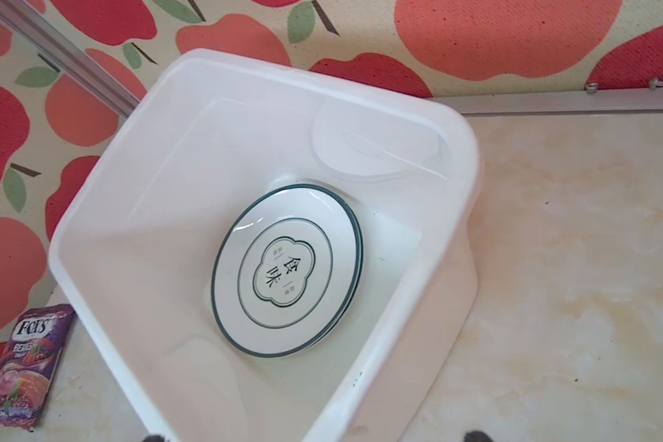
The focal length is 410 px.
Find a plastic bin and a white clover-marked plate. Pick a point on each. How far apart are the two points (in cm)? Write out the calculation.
Plastic bin: at (240, 126), depth ~ 42.8 cm
White clover-marked plate: at (288, 265), depth ~ 44.0 cm
Gap across the image ~ 14.7 cm
Depth gap = 44.0 - 42.8 = 1.2 cm
Total distance = sqrt(gap across the image**2 + depth gap**2) = sqrt(14.7**2 + 1.2**2) = 14.7 cm
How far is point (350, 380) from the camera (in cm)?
18.7
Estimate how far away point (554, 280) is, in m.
0.323
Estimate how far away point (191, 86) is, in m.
0.401
